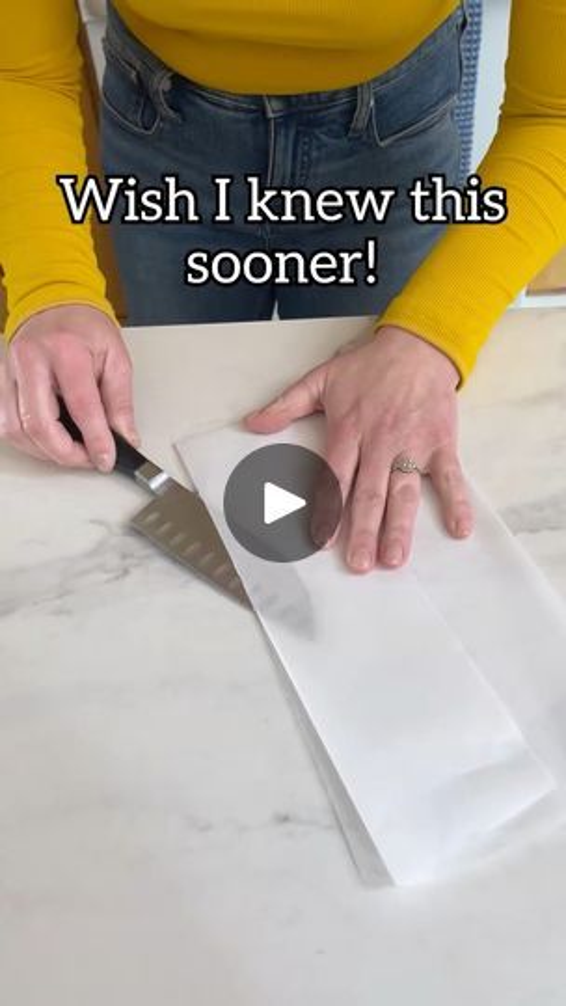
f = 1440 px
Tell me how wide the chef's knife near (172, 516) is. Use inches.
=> 2.0 in
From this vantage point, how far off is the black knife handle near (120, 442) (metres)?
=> 1.155 m
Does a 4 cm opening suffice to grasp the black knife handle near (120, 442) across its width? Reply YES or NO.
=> YES
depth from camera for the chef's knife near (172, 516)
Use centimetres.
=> 111.8 cm
